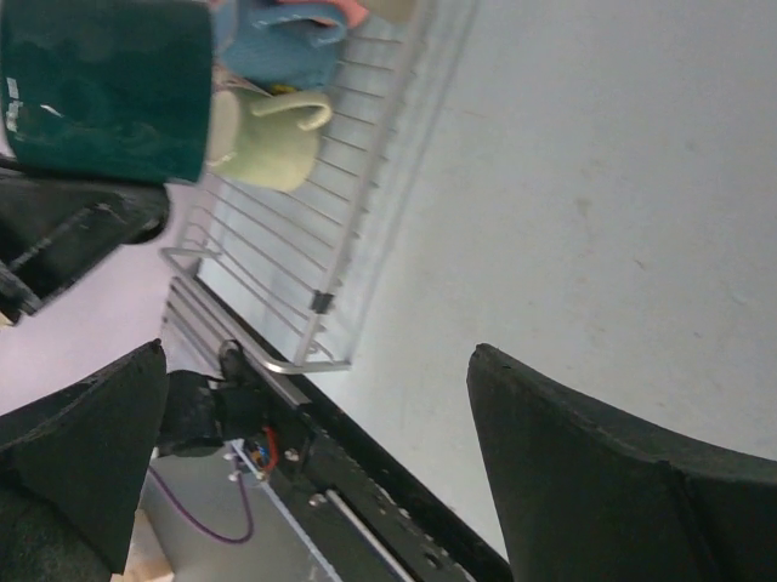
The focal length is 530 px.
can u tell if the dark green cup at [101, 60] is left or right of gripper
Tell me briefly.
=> To grasp the dark green cup at [101, 60], the jaws have to slide left.
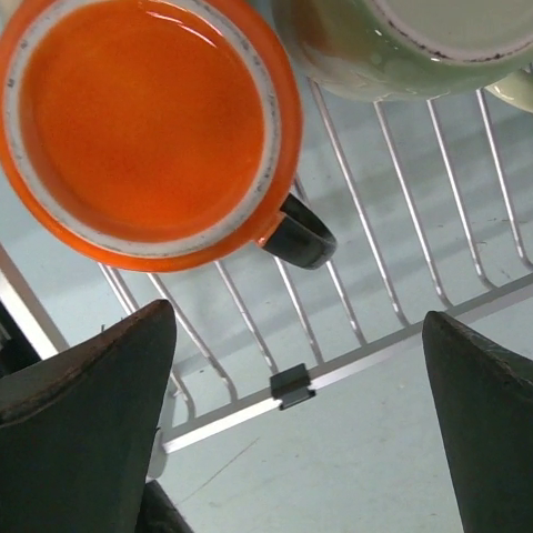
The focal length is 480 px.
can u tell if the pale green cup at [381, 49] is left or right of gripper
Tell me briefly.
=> To grasp the pale green cup at [381, 49], the jaws have to slide right.
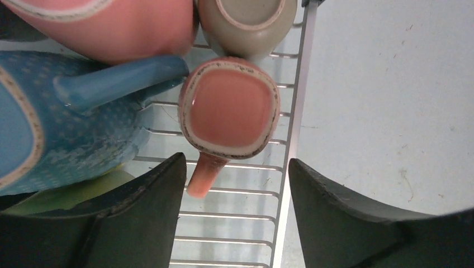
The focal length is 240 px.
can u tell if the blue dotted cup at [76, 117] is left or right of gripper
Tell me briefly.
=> To grasp the blue dotted cup at [76, 117], the jaws have to slide left.
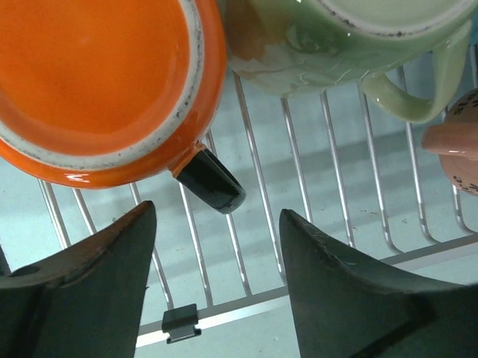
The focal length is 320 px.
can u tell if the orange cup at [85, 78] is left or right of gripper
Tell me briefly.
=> To grasp the orange cup at [85, 78], the jaws have to slide left.
